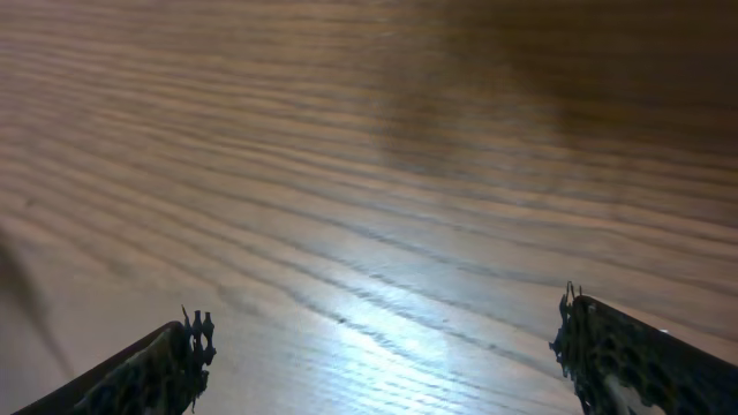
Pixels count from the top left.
How far apart, point to point, are the spot at (x=100, y=314) and the spot at (x=648, y=306) (cm)? 29.7
Kindly provide the distance between the spot at (x=623, y=219) and the spot at (x=152, y=255). Measure in cm. 23.7
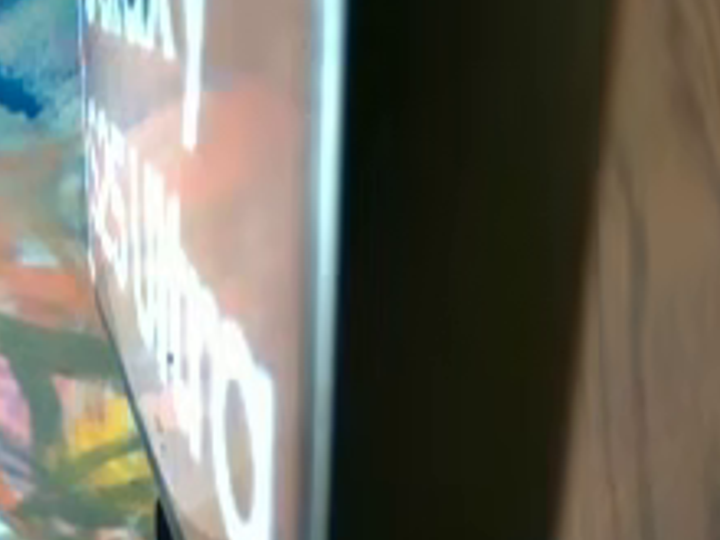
How far apart, point to point, are the spot at (x=70, y=24) and the spot at (x=718, y=263) (cm)? 56.7
Kindly provide the distance between the spot at (x=1, y=381) and the spot at (x=584, y=476). Measure in cm. 89.7
